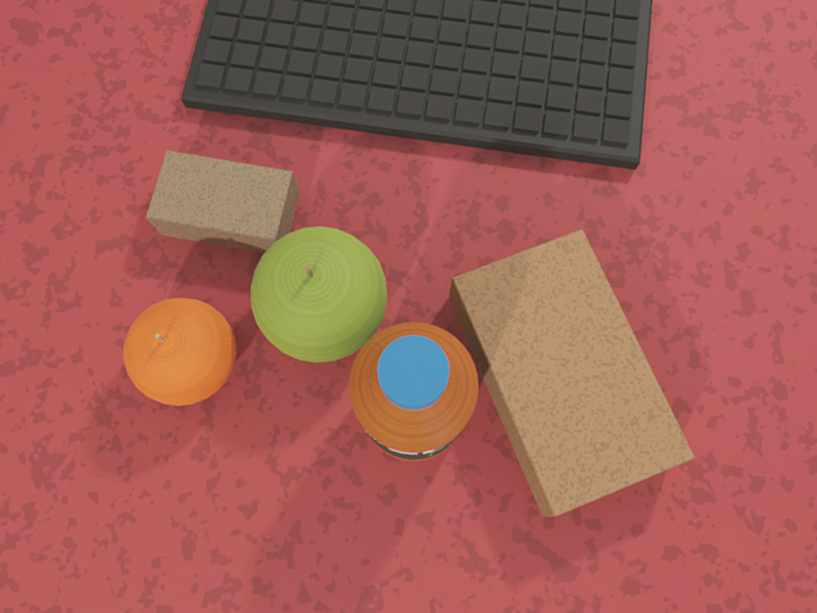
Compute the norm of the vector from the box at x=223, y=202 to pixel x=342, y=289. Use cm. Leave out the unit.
10.9
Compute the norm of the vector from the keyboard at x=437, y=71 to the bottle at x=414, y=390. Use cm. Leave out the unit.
25.3
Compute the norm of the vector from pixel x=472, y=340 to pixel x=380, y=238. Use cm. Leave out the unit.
9.2
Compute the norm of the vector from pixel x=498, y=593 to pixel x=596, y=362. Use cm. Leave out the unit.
13.9
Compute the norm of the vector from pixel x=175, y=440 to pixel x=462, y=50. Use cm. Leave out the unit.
30.8
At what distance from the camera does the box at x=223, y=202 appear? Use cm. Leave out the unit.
41.7
